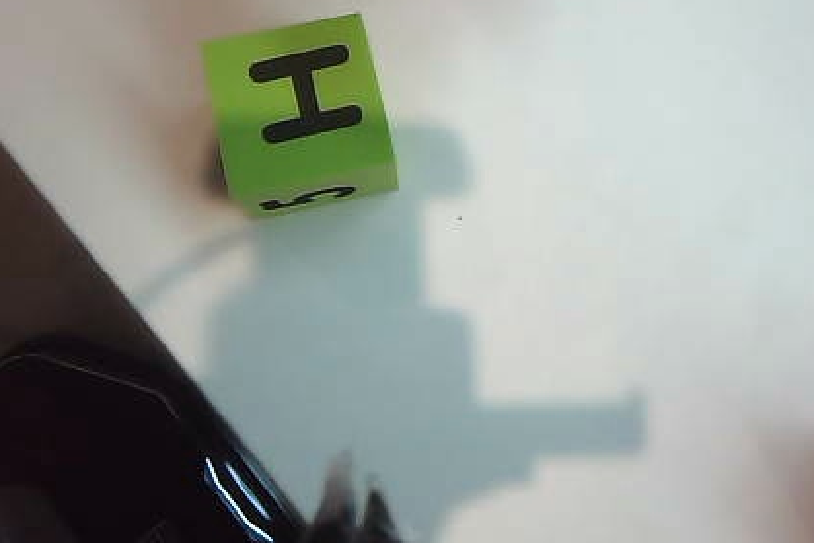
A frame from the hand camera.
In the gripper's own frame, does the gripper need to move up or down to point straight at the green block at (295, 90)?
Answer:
down
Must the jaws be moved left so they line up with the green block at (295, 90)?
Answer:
yes
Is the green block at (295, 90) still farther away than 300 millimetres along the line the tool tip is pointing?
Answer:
no
